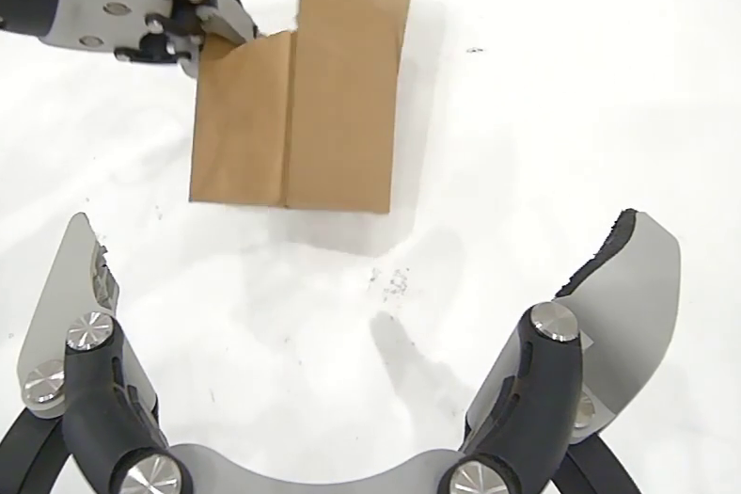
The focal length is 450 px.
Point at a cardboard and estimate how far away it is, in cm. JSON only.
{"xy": [293, 113], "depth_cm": 22.1}
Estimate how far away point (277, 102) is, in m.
0.224
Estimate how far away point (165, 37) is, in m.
0.252
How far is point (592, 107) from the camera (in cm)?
26.7
